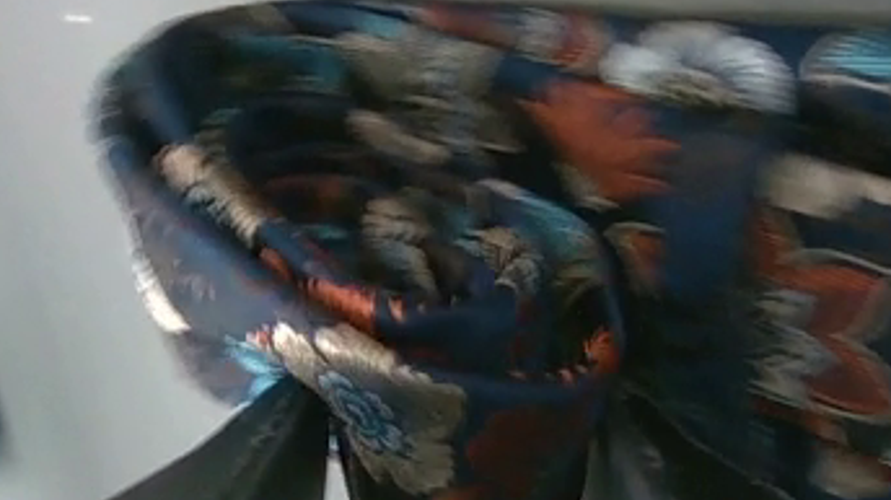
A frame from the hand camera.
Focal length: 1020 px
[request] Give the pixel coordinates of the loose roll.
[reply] (382, 250)
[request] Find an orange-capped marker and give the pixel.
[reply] Orange-capped marker not found
